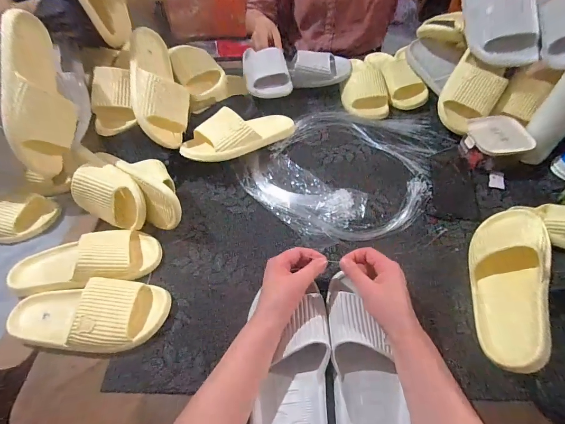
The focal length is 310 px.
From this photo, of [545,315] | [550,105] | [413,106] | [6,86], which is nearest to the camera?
[545,315]

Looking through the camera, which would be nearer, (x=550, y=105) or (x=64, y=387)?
(x=64, y=387)

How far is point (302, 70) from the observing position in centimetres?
80.1

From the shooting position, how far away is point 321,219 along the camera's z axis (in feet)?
1.916

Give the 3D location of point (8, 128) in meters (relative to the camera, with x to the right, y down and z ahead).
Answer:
(-0.420, -0.128, 0.480)

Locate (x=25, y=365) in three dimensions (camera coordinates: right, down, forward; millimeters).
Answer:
(-377, 225, 459)

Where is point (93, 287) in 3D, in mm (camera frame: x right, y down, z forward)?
(-277, 110, 459)

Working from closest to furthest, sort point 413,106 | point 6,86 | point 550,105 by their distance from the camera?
point 6,86
point 550,105
point 413,106

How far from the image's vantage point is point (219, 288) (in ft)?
1.717

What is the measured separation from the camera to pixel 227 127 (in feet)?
2.112

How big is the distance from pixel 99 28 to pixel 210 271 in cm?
50.4

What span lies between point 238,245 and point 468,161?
0.511 m

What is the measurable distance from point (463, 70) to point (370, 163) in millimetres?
271

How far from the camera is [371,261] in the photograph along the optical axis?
438 mm

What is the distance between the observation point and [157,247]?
562mm

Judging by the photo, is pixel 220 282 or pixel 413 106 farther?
pixel 413 106

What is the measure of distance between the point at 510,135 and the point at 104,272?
791 millimetres

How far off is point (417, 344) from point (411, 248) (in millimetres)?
214

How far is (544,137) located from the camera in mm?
631

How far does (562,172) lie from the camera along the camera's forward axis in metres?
0.623

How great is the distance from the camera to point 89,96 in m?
0.627

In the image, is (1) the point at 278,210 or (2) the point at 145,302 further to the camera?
(1) the point at 278,210

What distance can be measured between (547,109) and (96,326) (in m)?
0.859
